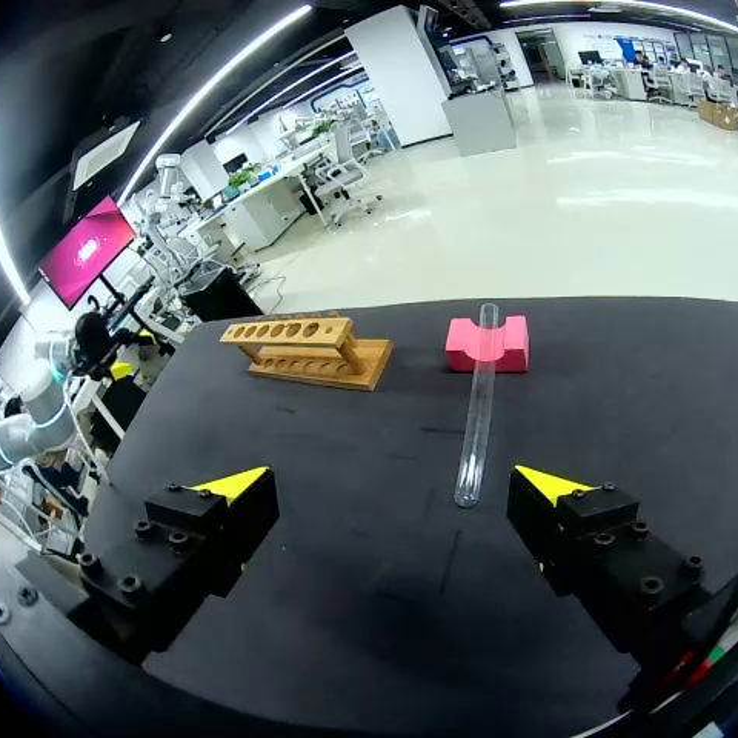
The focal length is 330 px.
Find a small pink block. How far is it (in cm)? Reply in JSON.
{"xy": [508, 349], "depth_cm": 29.3}
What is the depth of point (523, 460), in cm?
25.3
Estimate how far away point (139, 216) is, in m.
2.196
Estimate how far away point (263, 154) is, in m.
5.134
